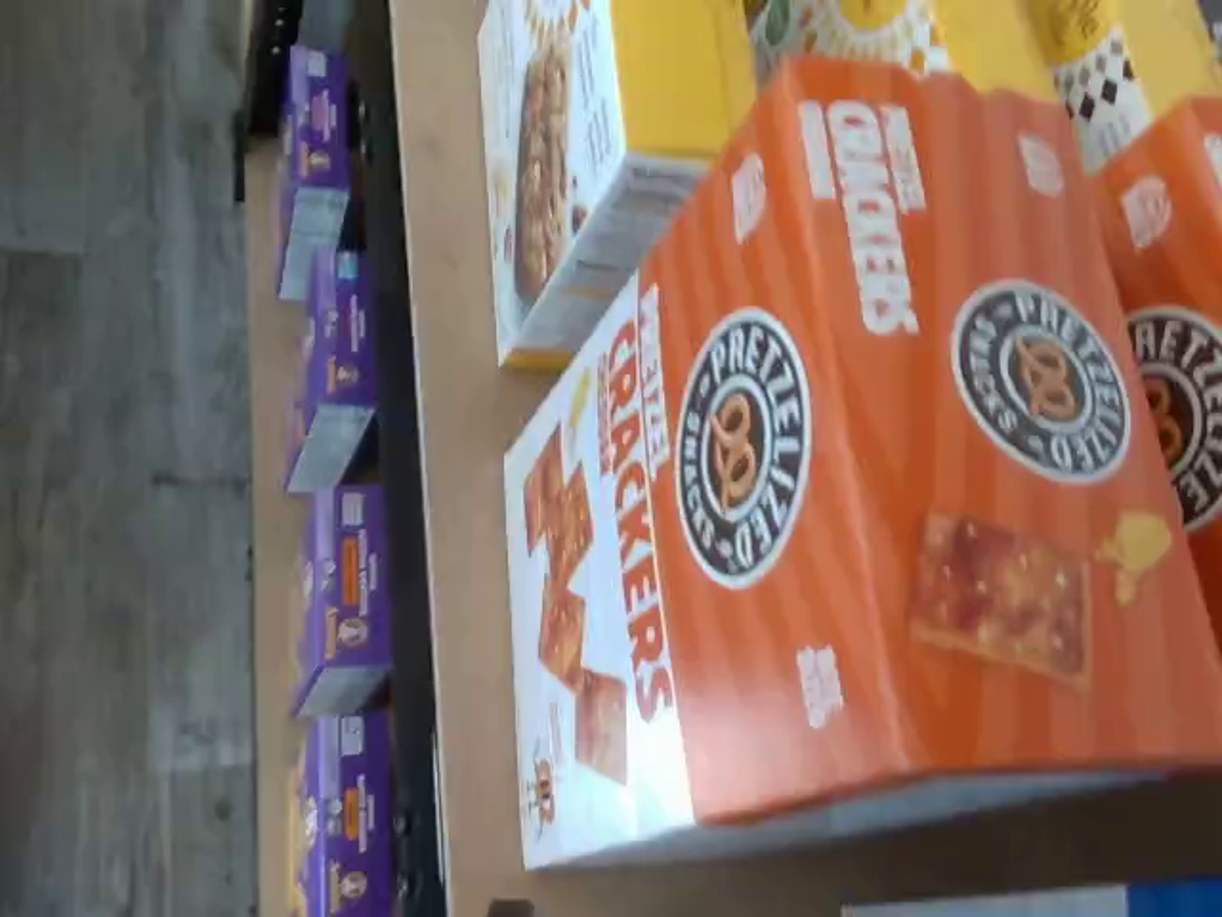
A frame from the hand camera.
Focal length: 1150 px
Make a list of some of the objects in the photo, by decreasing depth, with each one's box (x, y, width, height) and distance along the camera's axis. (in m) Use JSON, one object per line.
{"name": "purple box", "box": [277, 46, 76, 256], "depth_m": 0.936}
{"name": "purple box", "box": [284, 252, 92, 241], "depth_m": 0.897}
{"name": "purple box", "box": [292, 485, 99, 231], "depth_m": 0.811}
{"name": "purple box", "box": [290, 711, 107, 206], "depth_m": 0.767}
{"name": "yellow snack box", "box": [477, 0, 277, 369], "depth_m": 0.321}
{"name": "orange cracker box", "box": [1096, 97, 126, 537], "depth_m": 0.280}
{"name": "orange cracker box", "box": [504, 57, 718, 810], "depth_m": 0.193}

